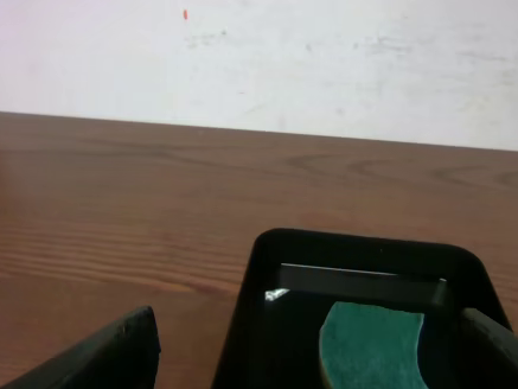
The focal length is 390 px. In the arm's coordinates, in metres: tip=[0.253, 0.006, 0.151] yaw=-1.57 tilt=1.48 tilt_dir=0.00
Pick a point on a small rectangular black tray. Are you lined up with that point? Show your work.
Small rectangular black tray: at (269, 276)
Going straight down, the gripper lands: below the picture
Gap right in the picture ≈ -0.020 m
Gap up in the picture ≈ 0.175 m
Picture right, in the arm's axes = (cos(yaw), sin(yaw)) = (cos(-1.57), sin(-1.57)) = (0.001, -1.000)
Picture up, in the arm's axes = (-sin(yaw), cos(yaw)) = (1.000, 0.001)
Move = gap right × picture right + gap up × picture up = -0.020 × (0.001, -1.000) + 0.175 × (1.000, 0.001) = (0.175, 0.020) m
Goal = tip + move = (0.253, 0.006) + (0.175, 0.020) = (0.428, 0.026) m
Length of the move = √(0.175² + 0.020²) = 0.176 m
Lined up (within 0.02 m)? 0.176 ≥ 0.02, so no
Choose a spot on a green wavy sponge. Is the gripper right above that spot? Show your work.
Green wavy sponge: at (375, 352)
Going straight down, the gripper lands: below the picture
Gap right in the picture ≈ 0.053 m
Gap up in the picture ≈ 0.091 m
Picture right, in the arm's axes = (cos(yaw), sin(yaw)) = (cos(-1.57), sin(-1.57)) = (0.001, -1.000)
Picture up, in the arm's axes = (-sin(yaw), cos(yaw)) = (1.000, 0.001)
Move = gap right × picture right + gap up × picture up = 0.053 × (0.001, -1.000) + 0.091 × (1.000, 0.001) = (0.091, -0.053) m
Goal = tip + move = (0.253, 0.006) + (0.091, -0.053) = (0.344, -0.047) m
Length of the move = √(0.091² + (-0.053)²) = 0.105 m
Lined up (within 0.02 m)? 0.105 ≥ 0.02, so no
